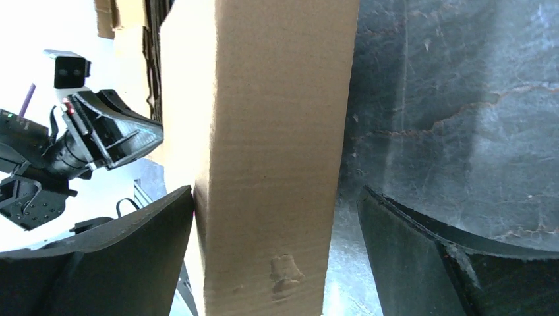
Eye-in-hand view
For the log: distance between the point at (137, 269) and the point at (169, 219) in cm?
2.7 cm.
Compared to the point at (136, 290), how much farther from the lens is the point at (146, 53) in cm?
39.8 cm.
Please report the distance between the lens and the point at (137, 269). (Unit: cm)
8.9 cm.
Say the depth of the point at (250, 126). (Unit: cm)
10.2 cm.
